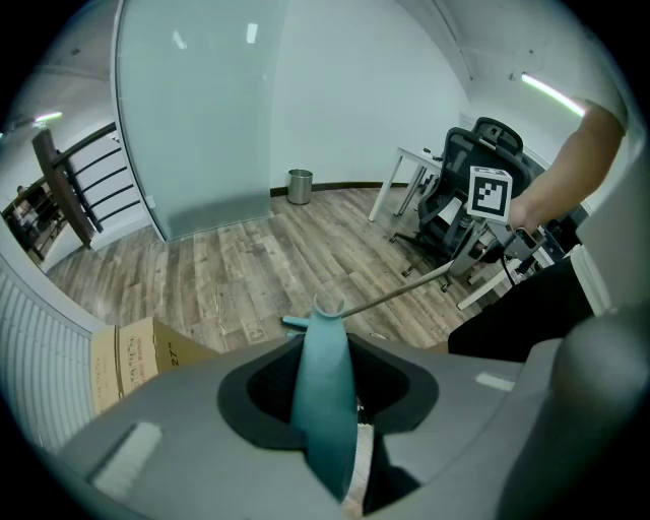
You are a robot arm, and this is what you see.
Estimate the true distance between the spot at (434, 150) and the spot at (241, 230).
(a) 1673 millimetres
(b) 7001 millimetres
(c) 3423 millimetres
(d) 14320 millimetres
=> c
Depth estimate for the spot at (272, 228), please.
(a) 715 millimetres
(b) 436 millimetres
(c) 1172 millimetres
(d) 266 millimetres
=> c
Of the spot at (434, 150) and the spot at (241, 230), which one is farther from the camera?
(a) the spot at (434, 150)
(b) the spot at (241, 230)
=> a
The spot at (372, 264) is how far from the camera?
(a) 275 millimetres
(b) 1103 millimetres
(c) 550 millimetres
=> b
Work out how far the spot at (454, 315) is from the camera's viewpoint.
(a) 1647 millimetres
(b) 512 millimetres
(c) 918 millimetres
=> c
